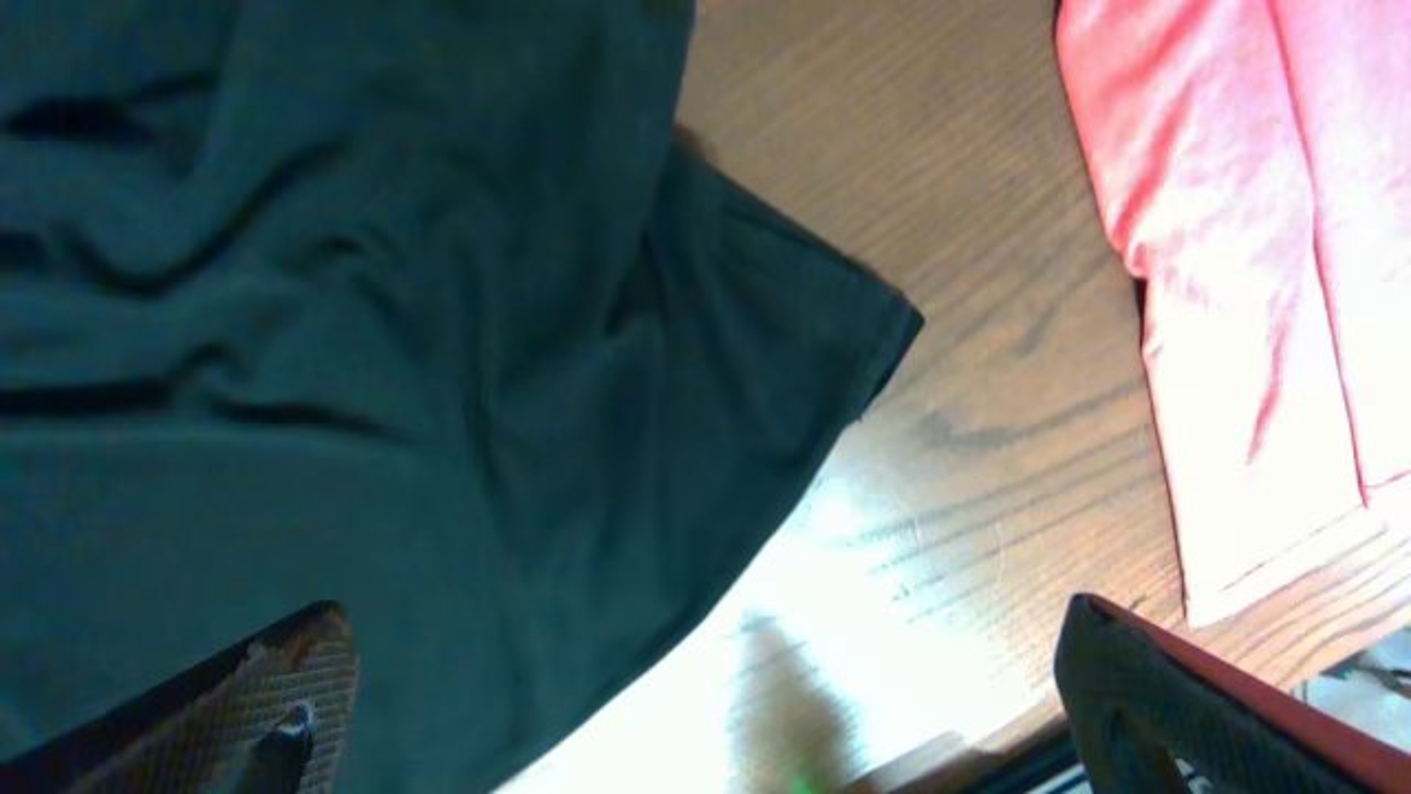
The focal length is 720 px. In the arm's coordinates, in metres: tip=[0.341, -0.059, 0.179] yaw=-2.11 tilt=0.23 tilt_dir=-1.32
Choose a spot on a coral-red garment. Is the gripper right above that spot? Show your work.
Coral-red garment: at (1237, 95)
Going straight down, the gripper lands at: (621, 355)
Offset right in the image ≈ 0.240 m
Offset up in the image ≈ 0.098 m
Image right, in the arm's axes = (cos(yaw), sin(yaw)) = (cos(-2.11), sin(-2.11)) = (-0.513, -0.858)
Image up, in the arm's axes = (-sin(yaw), cos(yaw)) = (0.858, -0.513)
Move = offset right × image right + offset up × image up = 0.240 × (-0.513, -0.858) + 0.098 × (0.858, -0.513) = (-0.039, -0.256) m
New position = tip + move = (0.341, -0.059) + (-0.039, -0.256) = (0.302, -0.315) m
Length of the move = √((-0.039)² + (-0.256)²) = 0.259 m
Lined up (within 0.02 m)? 0.259 ≥ 0.02, so no
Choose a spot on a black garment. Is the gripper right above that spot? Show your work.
Black garment: at (444, 371)
Going straight down, the gripper lands at: (621, 355)
Offset right in the image ≈ -0.065 m
Offset up in the image ≈ -0.004 m
Image right, in the arm's axes = (cos(yaw), sin(yaw)) = (cos(-2.11), sin(-2.11)) = (-0.513, -0.858)
Image up, in the arm's axes = (-sin(yaw), cos(yaw)) = (0.858, -0.513)
Move = offset right × image right + offset up × image up = -0.065 × (-0.513, -0.858) + (-0.004) × (0.858, -0.513) = (0.030, 0.058) m
New position = tip + move = (0.341, -0.059) + (0.030, 0.058) = (0.371, -0.001) m
Length of the move = √(0.030² + 0.058²) = 0.065 m
Lined up (within 0.02 m)? 0.065 ≥ 0.02, so no
